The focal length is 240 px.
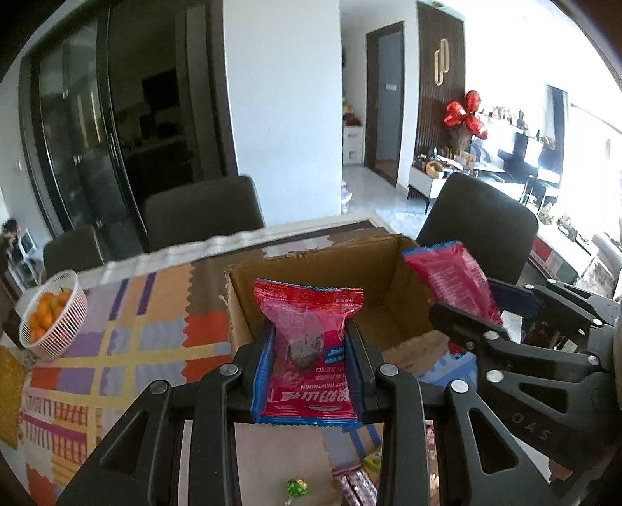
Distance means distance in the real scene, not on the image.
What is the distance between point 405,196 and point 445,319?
2735mm

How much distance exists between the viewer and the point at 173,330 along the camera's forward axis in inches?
14.49

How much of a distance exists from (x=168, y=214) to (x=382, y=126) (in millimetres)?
3330

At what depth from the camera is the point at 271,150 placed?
1.179 m

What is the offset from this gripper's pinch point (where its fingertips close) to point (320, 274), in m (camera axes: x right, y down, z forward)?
(0.017, -0.023, 0.169)

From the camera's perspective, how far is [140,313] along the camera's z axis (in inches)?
15.57

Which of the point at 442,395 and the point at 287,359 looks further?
the point at 287,359

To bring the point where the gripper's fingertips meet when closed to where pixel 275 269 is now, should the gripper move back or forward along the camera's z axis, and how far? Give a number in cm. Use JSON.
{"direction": "forward", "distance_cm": 14.5}

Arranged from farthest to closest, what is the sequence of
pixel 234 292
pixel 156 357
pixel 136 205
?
pixel 136 205 > pixel 156 357 > pixel 234 292

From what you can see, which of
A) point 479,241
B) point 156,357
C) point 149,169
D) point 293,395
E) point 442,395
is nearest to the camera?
point 442,395

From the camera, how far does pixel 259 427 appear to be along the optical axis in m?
0.250

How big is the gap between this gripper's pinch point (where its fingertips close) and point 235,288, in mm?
168

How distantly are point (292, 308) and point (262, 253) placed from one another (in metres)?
0.437

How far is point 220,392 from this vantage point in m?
0.063

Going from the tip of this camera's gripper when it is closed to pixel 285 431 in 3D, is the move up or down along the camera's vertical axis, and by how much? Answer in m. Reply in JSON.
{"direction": "down", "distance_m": 0.175}

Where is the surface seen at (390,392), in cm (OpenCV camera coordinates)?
(2.7, 4.1, 6.6)

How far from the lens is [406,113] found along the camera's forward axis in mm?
2025

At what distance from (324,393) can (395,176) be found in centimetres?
308.4

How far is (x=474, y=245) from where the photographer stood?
0.613 meters

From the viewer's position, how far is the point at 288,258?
272 millimetres

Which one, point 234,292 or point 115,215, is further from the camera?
point 115,215

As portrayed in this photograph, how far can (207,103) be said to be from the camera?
1023 mm

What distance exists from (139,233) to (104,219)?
0.328 metres

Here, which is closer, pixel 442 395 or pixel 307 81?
pixel 442 395

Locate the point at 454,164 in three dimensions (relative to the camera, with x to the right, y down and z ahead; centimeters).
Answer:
(150.8, -103.3, 196.2)

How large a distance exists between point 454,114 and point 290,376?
2711mm

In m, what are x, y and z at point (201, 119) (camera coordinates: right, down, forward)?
(-0.617, -0.846, 1.106)
